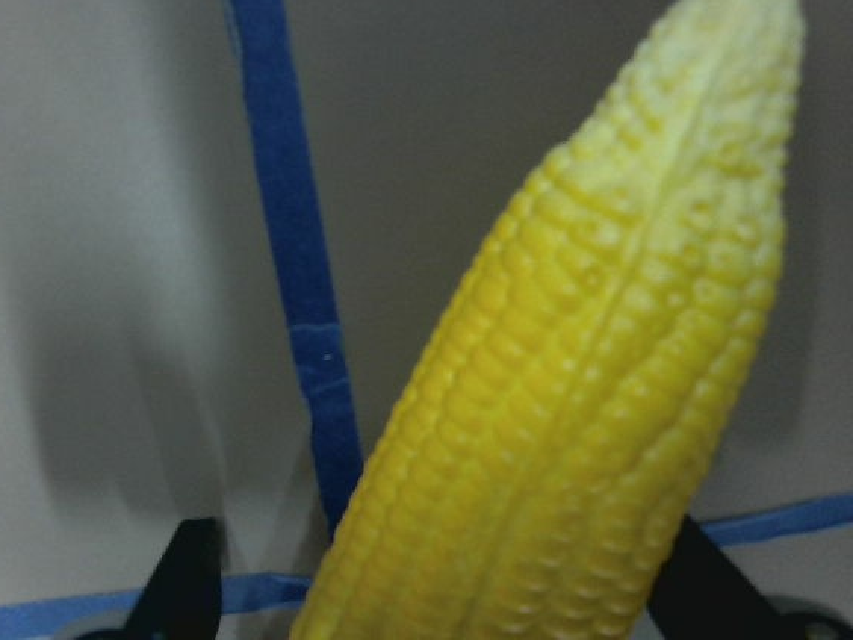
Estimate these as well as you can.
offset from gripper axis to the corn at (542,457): right: 1.2cm; up: 3.8cm
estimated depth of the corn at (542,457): 10.1cm
